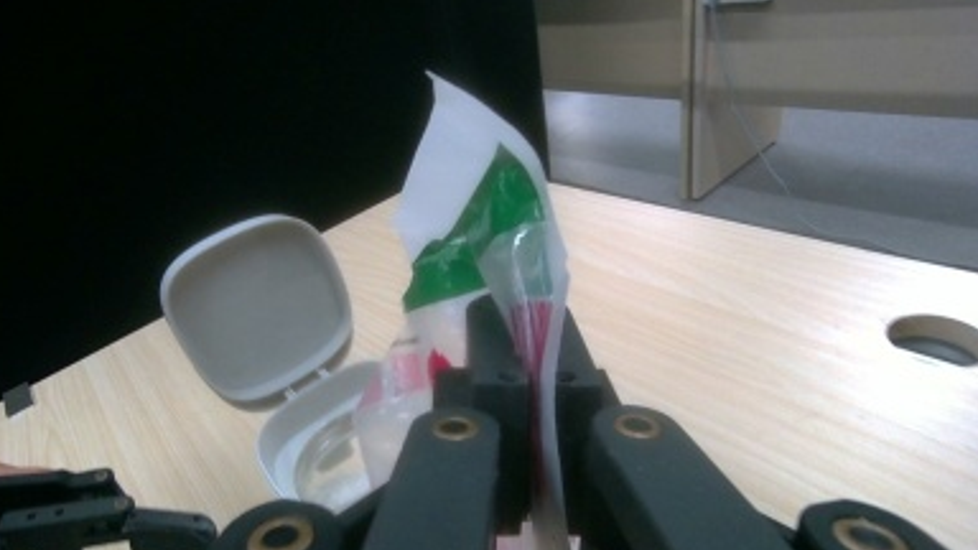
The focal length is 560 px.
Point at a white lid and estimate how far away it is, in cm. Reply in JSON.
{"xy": [255, 309], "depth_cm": 23.8}
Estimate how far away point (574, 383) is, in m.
0.079
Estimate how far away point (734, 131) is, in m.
1.804
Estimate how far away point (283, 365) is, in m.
0.252
